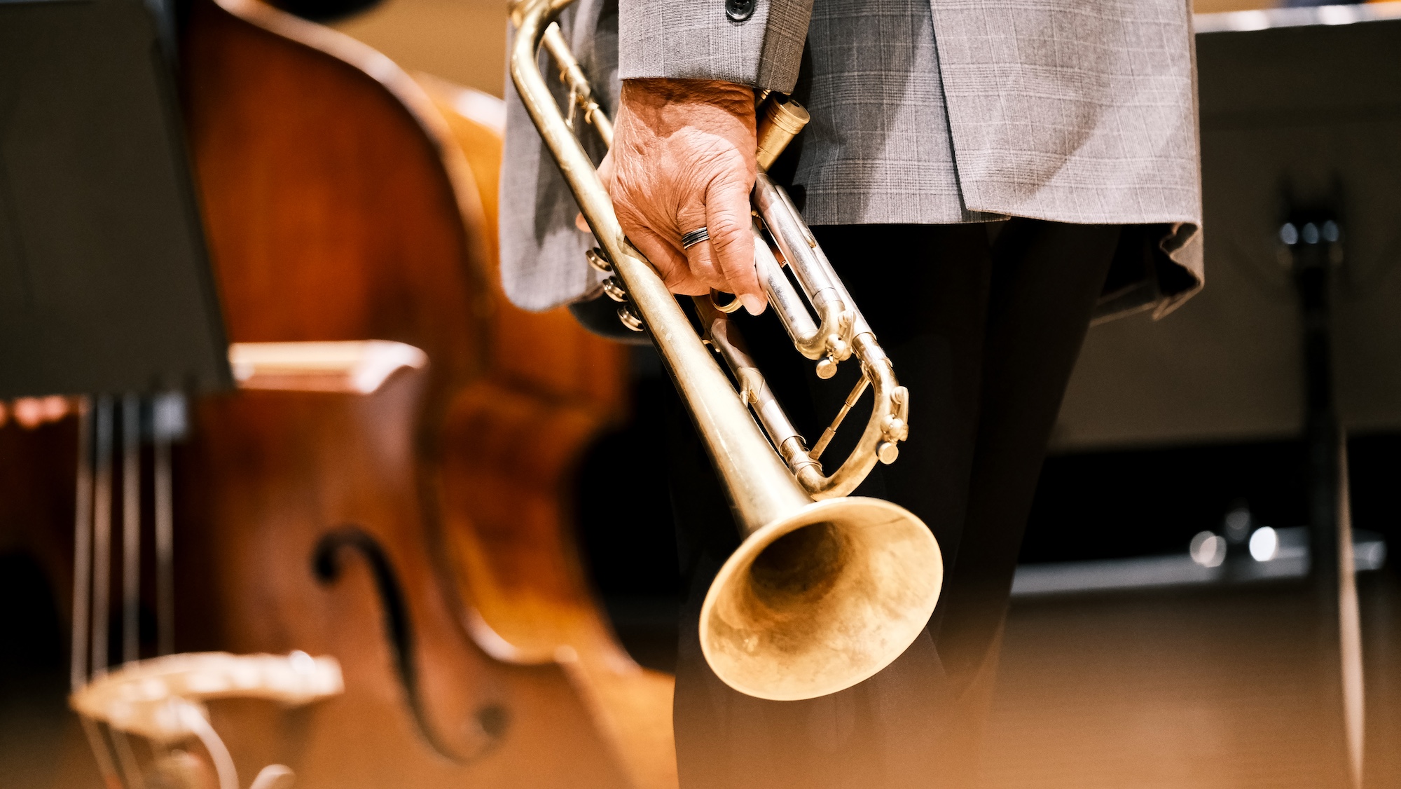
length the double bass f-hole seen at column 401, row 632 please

Roughly 22.7 cm.

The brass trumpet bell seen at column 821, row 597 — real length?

Roughly 11.2 cm.

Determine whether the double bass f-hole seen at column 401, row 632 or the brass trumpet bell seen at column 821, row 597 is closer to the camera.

The brass trumpet bell.

